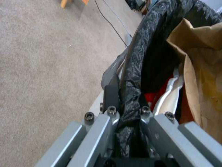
For the log: distance between the point at (128, 25) and the liner seen at (136, 70)?
200.5 centimeters
Less than 5 centimeters from the camera: is that where the liner seen at (136, 70) is?
no
From the camera, how far is the point at (35, 34)?
It's roughly 61.1 centimeters from the lens.
